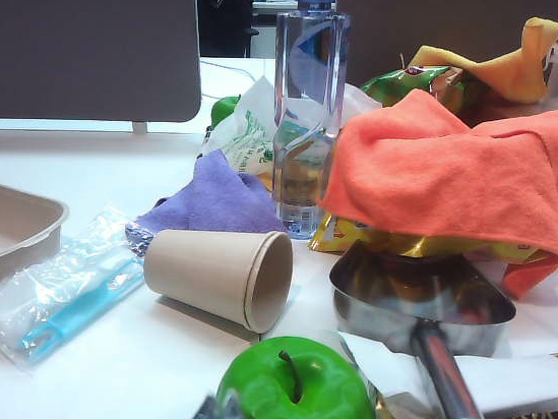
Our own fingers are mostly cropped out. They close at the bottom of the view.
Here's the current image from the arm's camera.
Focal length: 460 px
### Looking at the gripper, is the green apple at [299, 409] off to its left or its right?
right

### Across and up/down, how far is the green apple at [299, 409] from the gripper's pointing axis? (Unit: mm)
23 right, 67 down

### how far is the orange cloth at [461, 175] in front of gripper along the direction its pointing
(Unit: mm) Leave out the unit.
261

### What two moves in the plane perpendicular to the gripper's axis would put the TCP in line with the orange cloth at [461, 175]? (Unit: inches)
5.9 right, 1.2 down

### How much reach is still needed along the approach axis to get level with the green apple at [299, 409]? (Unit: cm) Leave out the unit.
6.3

